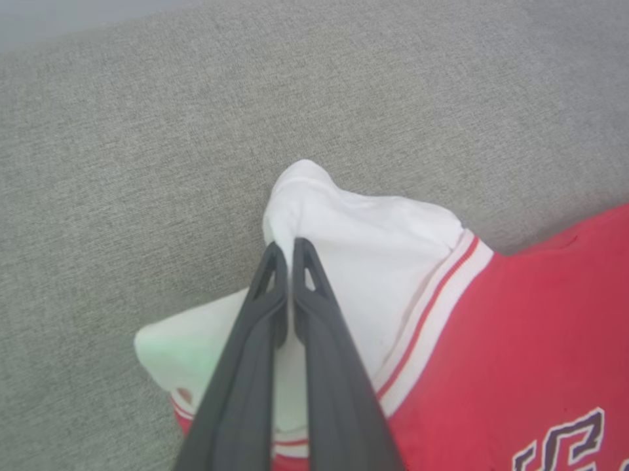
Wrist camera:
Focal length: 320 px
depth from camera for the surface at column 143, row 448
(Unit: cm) 13.7 cm
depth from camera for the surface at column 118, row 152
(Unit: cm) 16.7 cm
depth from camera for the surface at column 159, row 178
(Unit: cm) 16.7 cm
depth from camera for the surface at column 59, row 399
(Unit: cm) 13.5 cm
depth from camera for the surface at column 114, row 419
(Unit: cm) 13.7 cm
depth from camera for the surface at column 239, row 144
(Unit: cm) 17.9 cm
